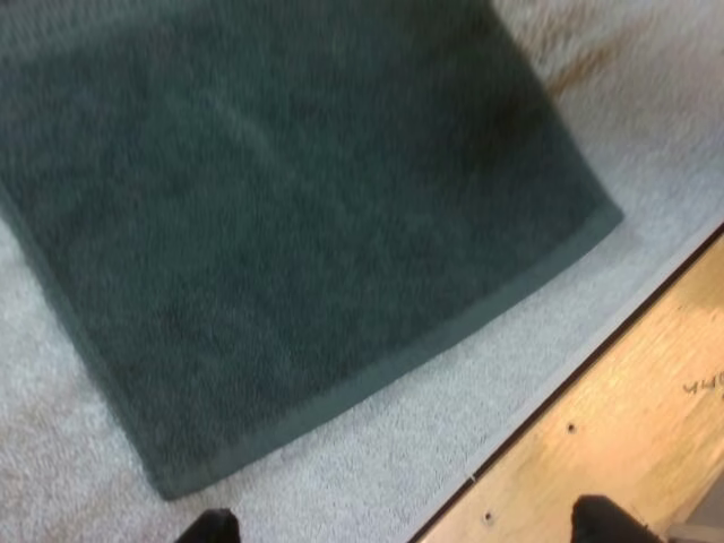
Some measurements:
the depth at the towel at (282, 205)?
33.8 cm
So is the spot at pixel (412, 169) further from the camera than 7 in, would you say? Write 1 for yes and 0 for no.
1
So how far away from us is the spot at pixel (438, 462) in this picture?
34.4 cm
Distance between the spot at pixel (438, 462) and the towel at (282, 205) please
14.9 cm
